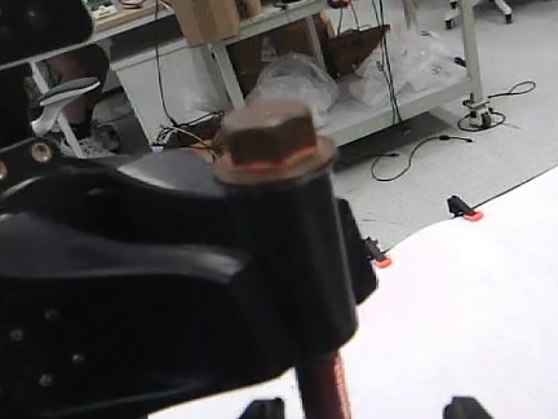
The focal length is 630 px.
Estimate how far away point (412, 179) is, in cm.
232.4
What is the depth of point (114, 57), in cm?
256.2
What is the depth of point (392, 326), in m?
0.637
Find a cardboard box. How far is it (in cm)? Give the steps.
Location: (207, 14)
Endpoints: (177, 18), (239, 18)
Size in the image = 239 − 177 = 62 px
Physical size ≈ 19.3 cm
Depth = focal length × physical size / size in the image = 630 × 19.3 / 62 = 196.1 cm
